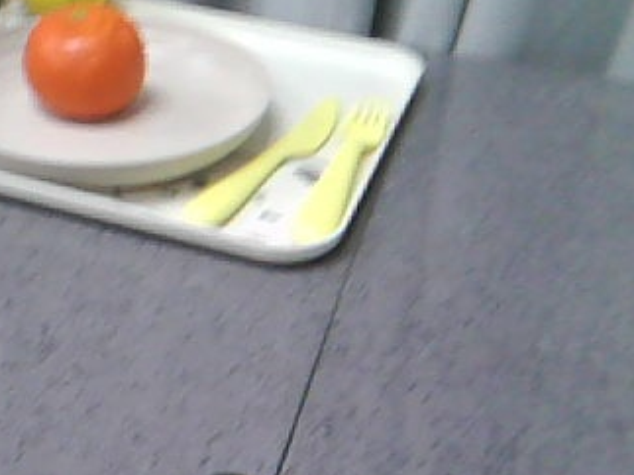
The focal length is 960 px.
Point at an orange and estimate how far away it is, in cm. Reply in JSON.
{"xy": [83, 52], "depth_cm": 53.8}
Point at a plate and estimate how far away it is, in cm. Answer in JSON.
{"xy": [205, 97], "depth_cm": 61.5}
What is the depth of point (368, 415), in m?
0.39
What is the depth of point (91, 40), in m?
0.54
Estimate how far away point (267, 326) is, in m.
0.43
